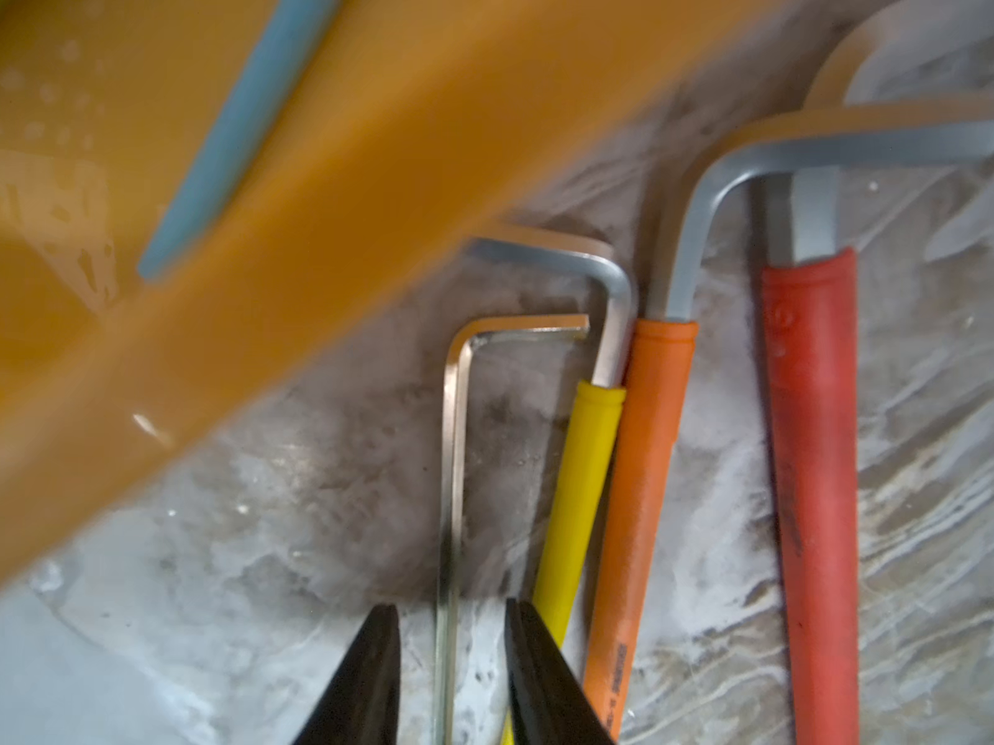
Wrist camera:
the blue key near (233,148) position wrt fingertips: left 1.5 inches, then up 3.5 inches, then forward 0.6 inches
